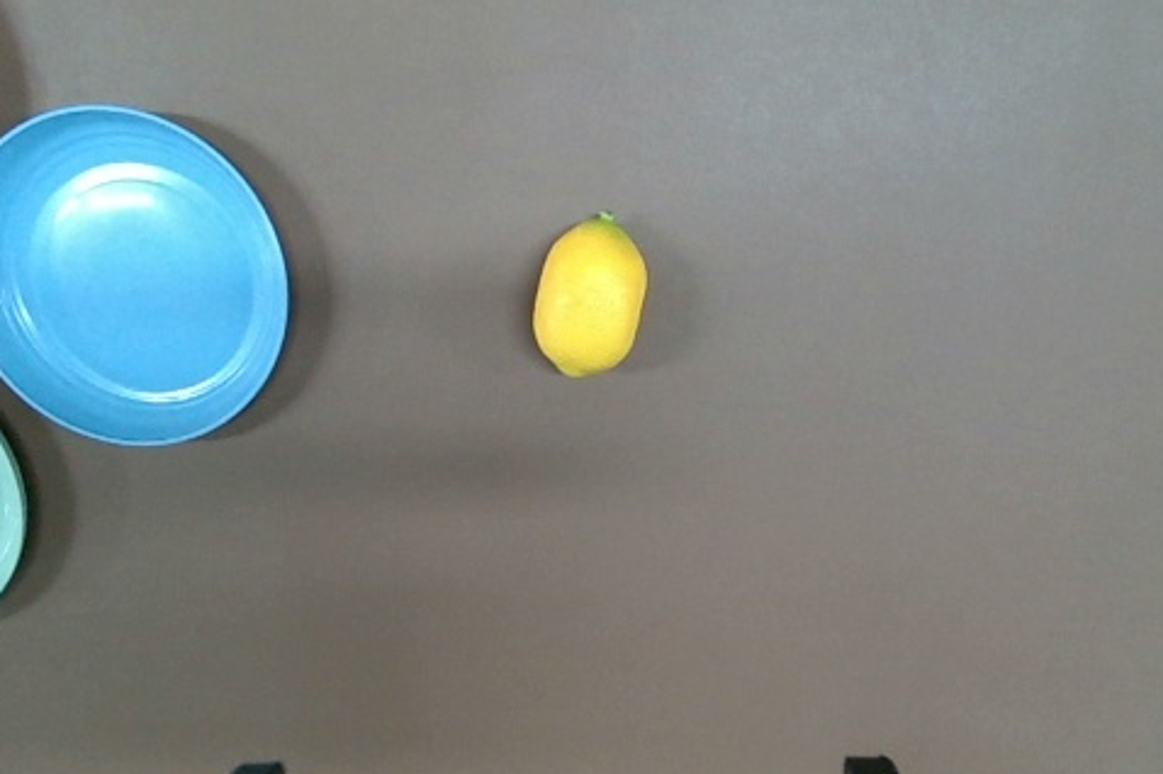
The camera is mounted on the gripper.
Before the grasp: does the lemon fit within a 100 mm grip aperture? Yes or no?
Yes.

How long is the lemon in reality, in mm?
92

